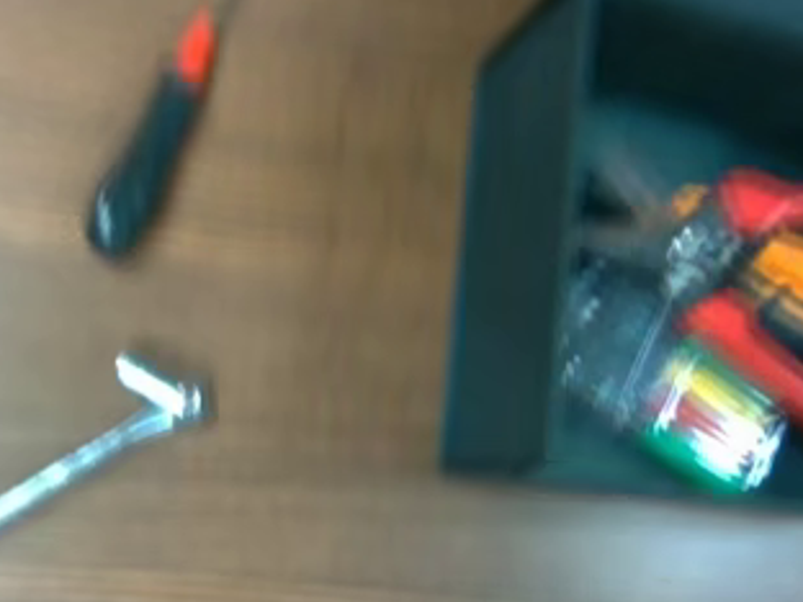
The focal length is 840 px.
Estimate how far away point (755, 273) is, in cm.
34.7
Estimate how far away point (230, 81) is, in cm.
33.2
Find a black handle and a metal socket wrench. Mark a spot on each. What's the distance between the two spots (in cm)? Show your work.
Black handle: pixel (132, 189), depth ≈ 29.9 cm
Metal socket wrench: pixel (178, 397), depth ≈ 30.5 cm
Gap across the image ≈ 7.6 cm
Depth gap = 30.5 - 29.9 = 0.6 cm
Distance = sqrt(gap across the image^2 + depth gap^2) = sqrt(7.6^2 + 0.6^2) = 7.6 cm
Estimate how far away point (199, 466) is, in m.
0.31
